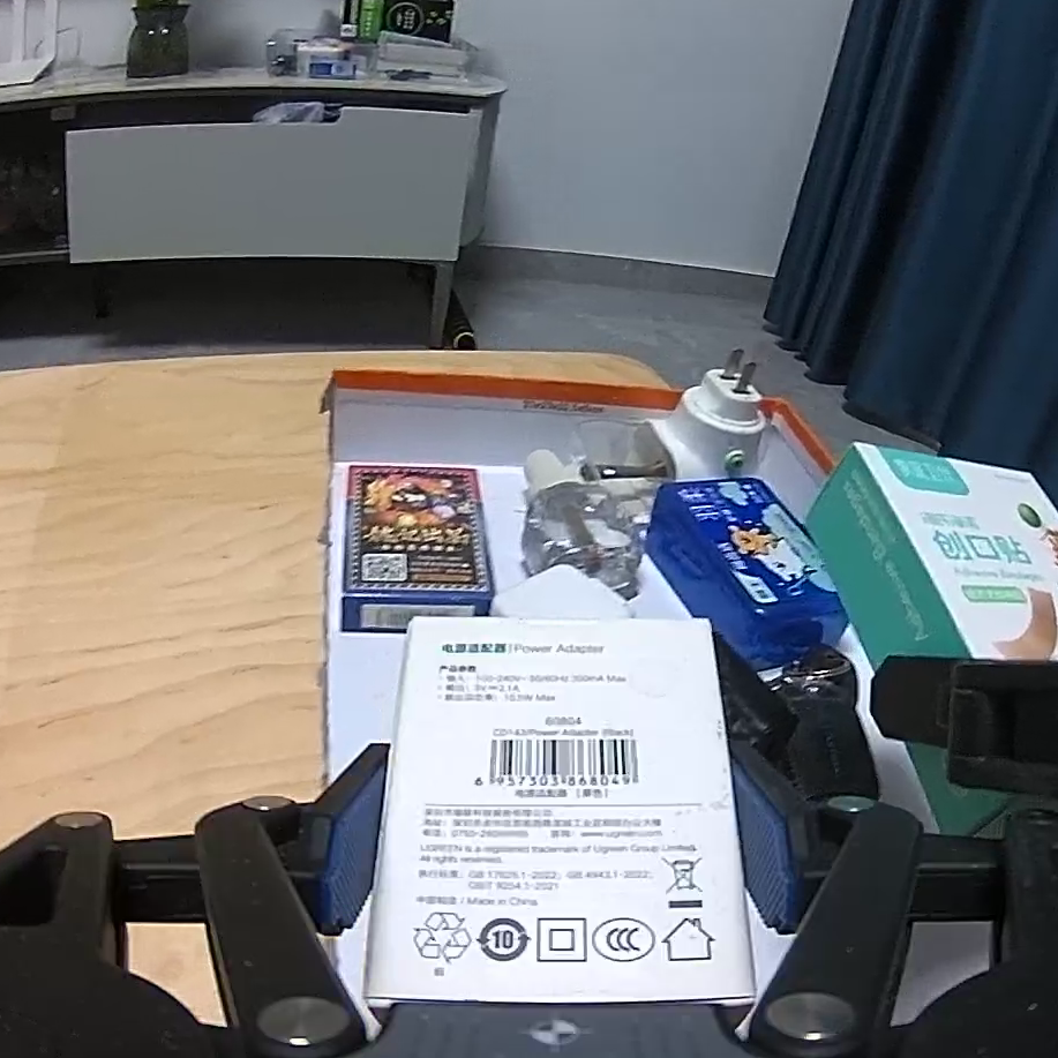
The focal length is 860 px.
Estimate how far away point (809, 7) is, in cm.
141.6
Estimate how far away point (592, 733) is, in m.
0.141
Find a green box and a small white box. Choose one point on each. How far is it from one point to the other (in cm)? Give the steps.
Green box: pixel (945, 556), depth ≈ 18.2 cm
Small white box: pixel (561, 823), depth ≈ 12.9 cm
Gap across the image ≈ 9.7 cm
Depth gap = 18.2 - 12.9 = 5.3 cm
Distance = √(gap across the image² + depth gap²) = √(9.7² + 5.3²) = 11.1 cm
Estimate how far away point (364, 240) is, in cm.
119.0
